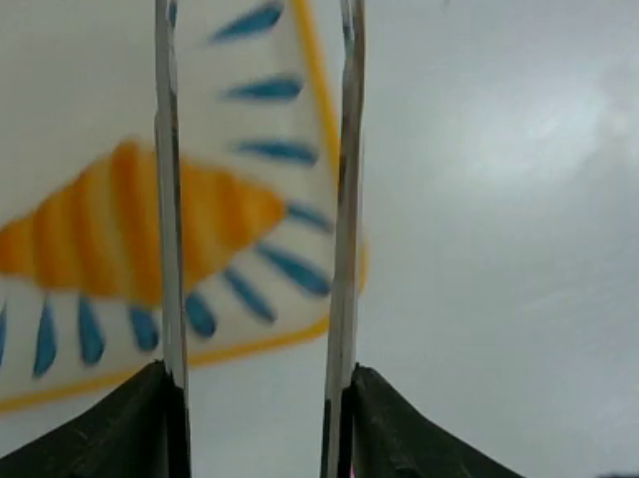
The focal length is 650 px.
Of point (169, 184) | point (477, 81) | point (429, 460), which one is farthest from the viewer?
point (477, 81)

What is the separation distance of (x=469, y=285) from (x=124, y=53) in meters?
0.216

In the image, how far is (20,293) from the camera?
1.158 ft

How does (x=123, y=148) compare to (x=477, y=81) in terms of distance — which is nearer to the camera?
(x=123, y=148)

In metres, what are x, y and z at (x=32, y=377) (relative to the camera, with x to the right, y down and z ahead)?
(-0.164, 0.079, 0.356)

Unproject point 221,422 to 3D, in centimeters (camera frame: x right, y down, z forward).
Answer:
(-5.6, 10.4, 35.6)

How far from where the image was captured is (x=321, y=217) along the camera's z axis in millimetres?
341

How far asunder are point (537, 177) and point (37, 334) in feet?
0.927

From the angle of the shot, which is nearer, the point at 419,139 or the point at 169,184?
the point at 169,184

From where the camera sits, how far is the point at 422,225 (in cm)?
34.2

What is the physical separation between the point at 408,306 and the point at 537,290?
0.221ft

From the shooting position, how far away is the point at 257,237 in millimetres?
329

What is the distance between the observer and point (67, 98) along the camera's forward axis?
0.343 m

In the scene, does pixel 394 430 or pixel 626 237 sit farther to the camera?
pixel 626 237

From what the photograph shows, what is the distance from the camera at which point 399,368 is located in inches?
13.74

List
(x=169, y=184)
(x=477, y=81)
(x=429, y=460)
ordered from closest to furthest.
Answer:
(x=429, y=460) → (x=169, y=184) → (x=477, y=81)

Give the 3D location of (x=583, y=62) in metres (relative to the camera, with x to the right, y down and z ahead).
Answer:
(0.129, -0.086, 0.332)

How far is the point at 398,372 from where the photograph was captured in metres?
0.349

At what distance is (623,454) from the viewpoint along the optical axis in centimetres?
34.8

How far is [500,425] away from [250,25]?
24.9 cm

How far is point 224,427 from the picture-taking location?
0.356 meters

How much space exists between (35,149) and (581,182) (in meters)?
0.286
